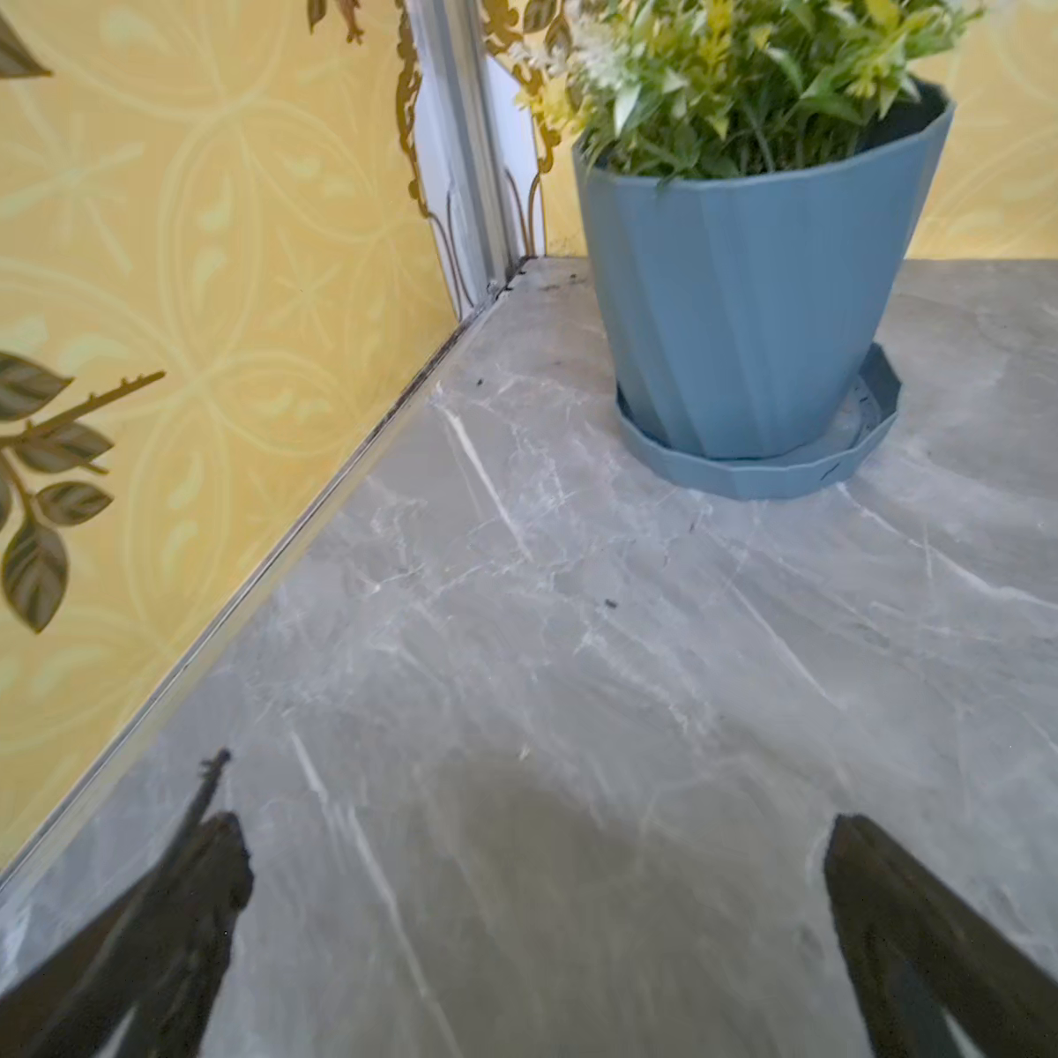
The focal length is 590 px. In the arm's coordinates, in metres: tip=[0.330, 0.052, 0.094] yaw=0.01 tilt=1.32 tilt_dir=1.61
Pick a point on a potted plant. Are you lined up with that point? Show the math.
Potted plant: pixel (748, 274)
Going straight down, the gripper lands at: (579, 993)
Error right in the picture ≈ 0.079 m
Error up in the picture ≈ 0.162 m
Picture right, in the arm's axes = (cos(yaw), sin(yaw)) = (cos(0.01), sin(0.01)) = (1.000, 0.010)
Picture up, in the arm's axes = (-sin(yaw), cos(yaw)) = (-0.010, 1.000)
Move = error right × picture right + error up × picture up = 0.079 × (1.000, 0.010) + 0.162 × (-0.010, 1.000) = (0.077, 0.163) m
Goal = tip + move = (0.330, 0.052) + (0.077, 0.163) = (0.407, 0.215) m
Distance to move = √(0.077² + 0.163²) = 0.180 m
Lined up (within 0.02 m)? 0.180 ≥ 0.02, so no
